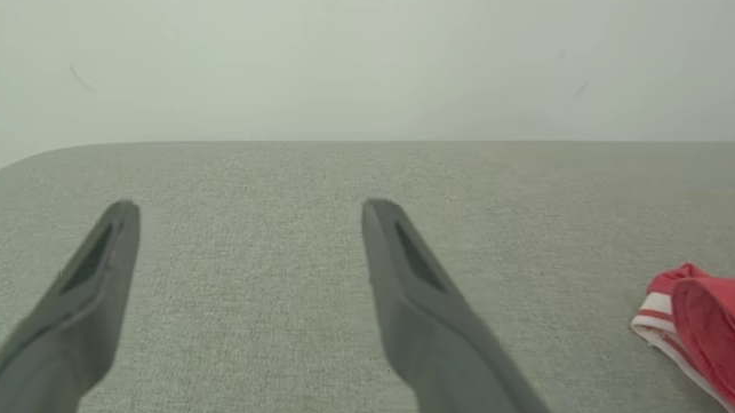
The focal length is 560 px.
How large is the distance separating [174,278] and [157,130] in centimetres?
41.0

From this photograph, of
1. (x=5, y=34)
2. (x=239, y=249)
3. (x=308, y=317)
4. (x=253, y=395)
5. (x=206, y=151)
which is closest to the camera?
(x=253, y=395)

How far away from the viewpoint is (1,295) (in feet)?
0.953

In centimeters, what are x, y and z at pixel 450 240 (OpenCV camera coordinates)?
(4.8, 2.1, 35.3)

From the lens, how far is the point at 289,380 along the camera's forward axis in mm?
252

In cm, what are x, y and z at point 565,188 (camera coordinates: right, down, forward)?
(13.7, -1.3, 43.2)

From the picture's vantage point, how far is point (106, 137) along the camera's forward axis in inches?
25.98

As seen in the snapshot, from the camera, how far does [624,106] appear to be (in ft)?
2.312

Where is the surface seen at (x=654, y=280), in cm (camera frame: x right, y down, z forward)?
(13.7, 3.6, 30.3)

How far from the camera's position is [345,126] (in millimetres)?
687

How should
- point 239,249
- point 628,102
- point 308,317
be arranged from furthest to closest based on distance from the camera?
point 628,102 > point 239,249 > point 308,317

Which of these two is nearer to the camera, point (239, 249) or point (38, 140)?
point (239, 249)

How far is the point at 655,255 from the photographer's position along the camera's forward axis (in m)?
0.355

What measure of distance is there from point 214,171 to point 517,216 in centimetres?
22.7

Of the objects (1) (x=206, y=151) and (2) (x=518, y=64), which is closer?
(1) (x=206, y=151)

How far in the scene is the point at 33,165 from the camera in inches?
18.24

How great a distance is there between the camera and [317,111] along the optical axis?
2.216 ft

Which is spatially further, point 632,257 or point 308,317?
point 632,257

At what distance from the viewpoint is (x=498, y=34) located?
0.654 m

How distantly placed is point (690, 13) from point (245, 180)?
1.730ft

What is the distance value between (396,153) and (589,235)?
0.166 metres

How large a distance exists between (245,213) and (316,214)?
0.049 meters

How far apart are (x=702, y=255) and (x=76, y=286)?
0.362m
